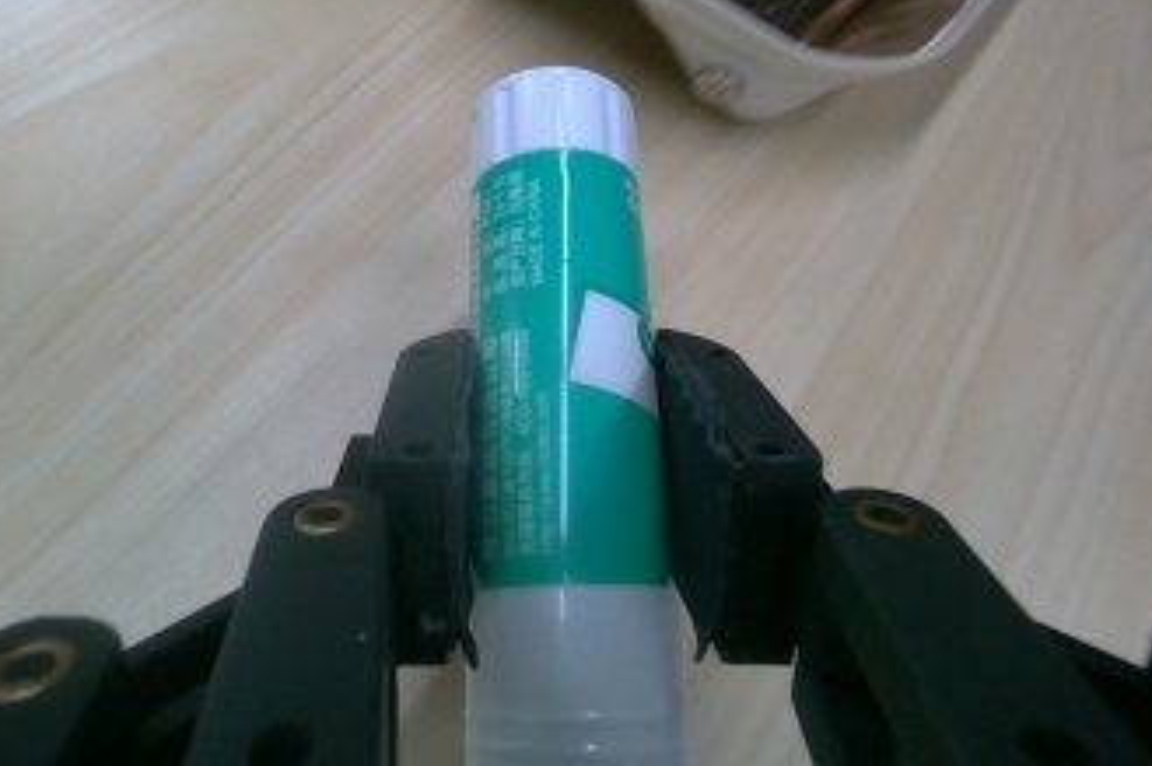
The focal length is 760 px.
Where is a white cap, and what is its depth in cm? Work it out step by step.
Location: (554, 106)
Opposite edges: (473, 121), (631, 117)
Size in the image = √((631 - 473)² + (121 - 117)²) = 158 px
Physical size ≈ 2.5 cm
Depth = focal length × physical size / size in the image = 760 × 2.5 / 158 = 12.0 cm
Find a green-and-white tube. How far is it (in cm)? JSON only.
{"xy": [576, 683], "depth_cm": 8.0}
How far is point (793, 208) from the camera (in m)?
0.170
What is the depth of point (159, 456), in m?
0.128
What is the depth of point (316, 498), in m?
0.074
